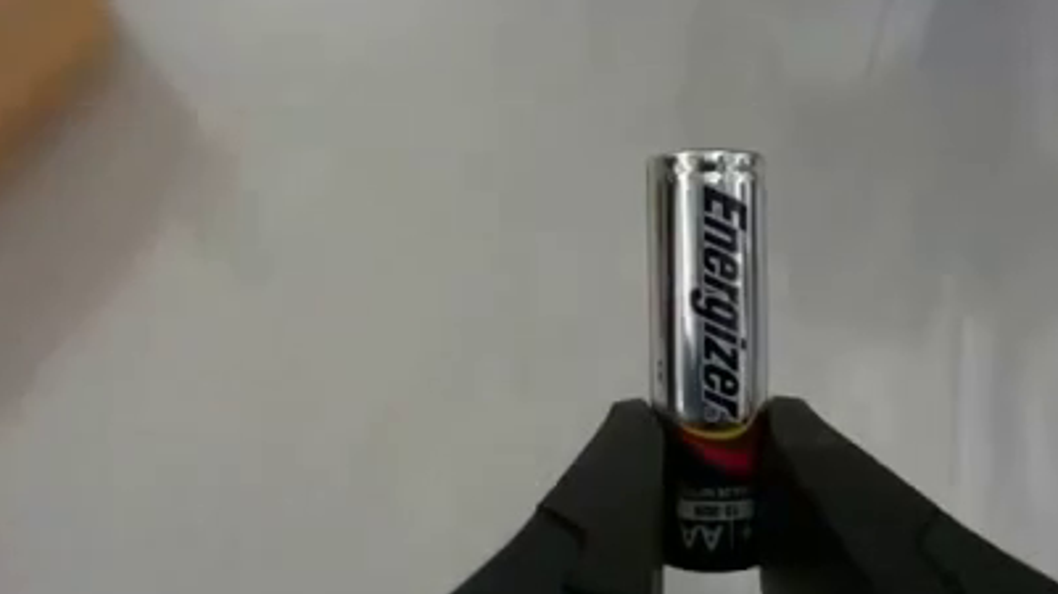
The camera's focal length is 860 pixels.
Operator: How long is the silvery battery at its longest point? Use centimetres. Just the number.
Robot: 4.6
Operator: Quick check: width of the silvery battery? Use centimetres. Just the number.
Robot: 1.2
